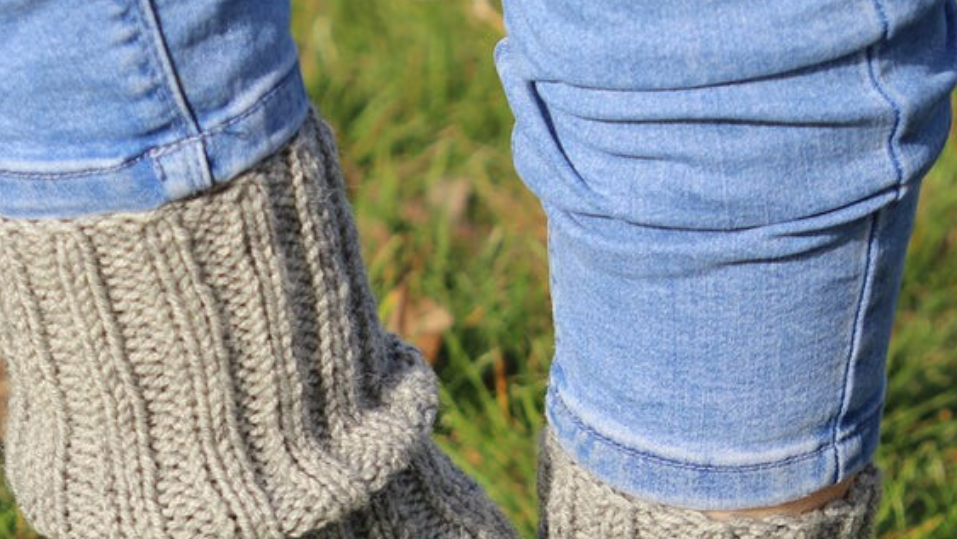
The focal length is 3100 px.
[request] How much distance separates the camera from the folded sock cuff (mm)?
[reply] around 805 mm
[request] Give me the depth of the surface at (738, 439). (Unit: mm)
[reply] around 837 mm
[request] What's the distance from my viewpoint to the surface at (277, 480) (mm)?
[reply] around 823 mm
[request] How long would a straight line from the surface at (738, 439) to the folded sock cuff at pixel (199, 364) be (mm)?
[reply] around 148 mm
